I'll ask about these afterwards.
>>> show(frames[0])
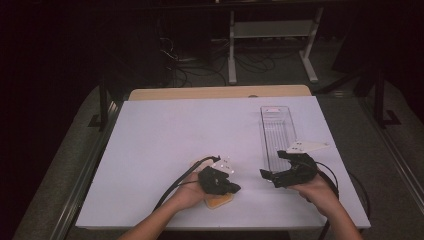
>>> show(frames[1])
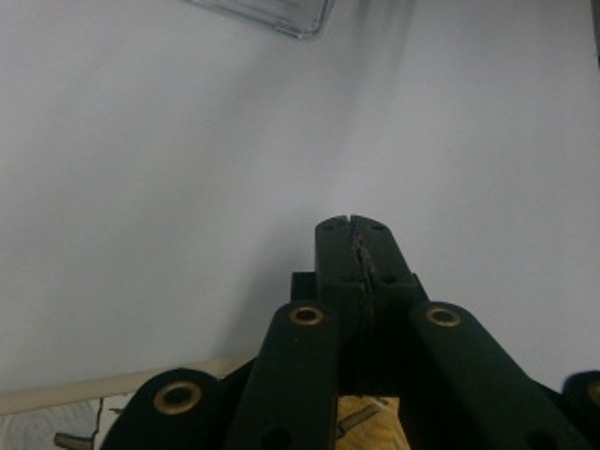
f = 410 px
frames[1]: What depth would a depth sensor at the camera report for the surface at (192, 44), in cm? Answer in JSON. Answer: {"estimate_cm": 15.4}
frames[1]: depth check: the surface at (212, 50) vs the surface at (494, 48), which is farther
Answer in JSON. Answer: {"estimate": "surface at (494, 48)"}
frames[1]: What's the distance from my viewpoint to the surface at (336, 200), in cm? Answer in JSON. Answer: {"estimate_cm": 13.5}
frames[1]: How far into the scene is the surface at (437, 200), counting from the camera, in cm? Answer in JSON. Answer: {"estimate_cm": 14.1}
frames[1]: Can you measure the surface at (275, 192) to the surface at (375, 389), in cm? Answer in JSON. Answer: {"estimate_cm": 7.2}
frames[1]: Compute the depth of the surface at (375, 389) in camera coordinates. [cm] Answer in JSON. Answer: {"estimate_cm": 8.0}
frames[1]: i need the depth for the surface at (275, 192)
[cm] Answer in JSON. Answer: {"estimate_cm": 13.3}
